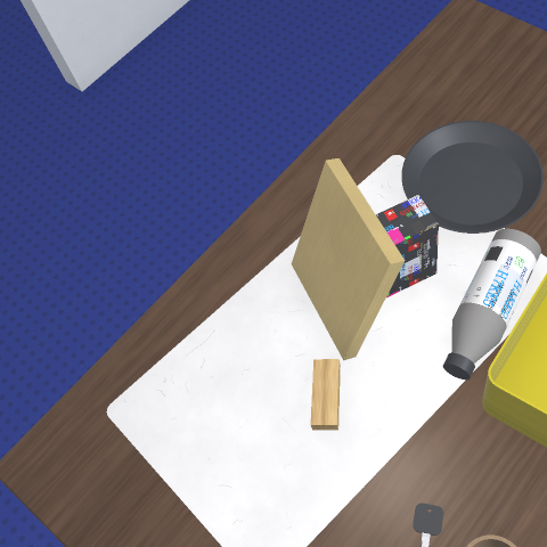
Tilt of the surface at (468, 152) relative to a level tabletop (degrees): 0
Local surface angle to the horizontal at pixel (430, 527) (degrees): 0
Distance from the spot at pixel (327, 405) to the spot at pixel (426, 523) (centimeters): 15.1
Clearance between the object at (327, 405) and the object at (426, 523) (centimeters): 10.9
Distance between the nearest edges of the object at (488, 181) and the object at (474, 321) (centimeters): 1.2
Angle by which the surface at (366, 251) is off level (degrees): 68
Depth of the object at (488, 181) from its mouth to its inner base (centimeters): 1.5
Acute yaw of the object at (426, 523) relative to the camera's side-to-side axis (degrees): 75
